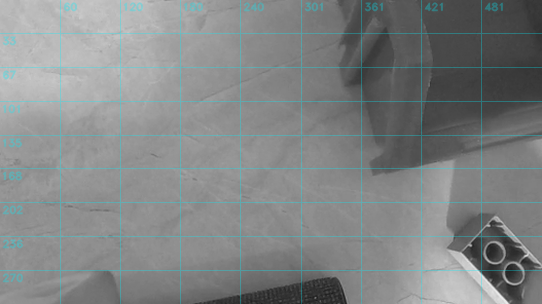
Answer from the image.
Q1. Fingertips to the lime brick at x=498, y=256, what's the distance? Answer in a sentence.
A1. The fingertips are 17.6cm from the lime brick at x=498, y=256.

